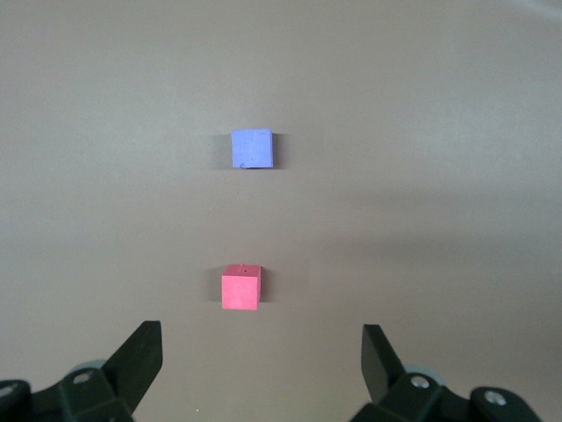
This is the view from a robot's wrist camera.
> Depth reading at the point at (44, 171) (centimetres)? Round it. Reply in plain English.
From where the picture was taken, the point at (44, 171) is about 60 cm away.
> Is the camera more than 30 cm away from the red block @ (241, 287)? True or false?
true
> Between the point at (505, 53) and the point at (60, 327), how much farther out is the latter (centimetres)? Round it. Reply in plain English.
The point at (60, 327) is more remote from the camera than the point at (505, 53) by 9 cm.
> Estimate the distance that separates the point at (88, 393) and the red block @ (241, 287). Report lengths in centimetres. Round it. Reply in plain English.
The vector from the point at (88, 393) to the red block @ (241, 287) has a length of 48 cm.
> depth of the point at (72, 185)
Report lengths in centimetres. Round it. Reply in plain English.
From where the picture was taken, the point at (72, 185) is about 61 cm away.
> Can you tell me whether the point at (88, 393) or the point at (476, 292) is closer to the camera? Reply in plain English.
Of the point at (88, 393) and the point at (476, 292), nearest the camera position is the point at (88, 393).
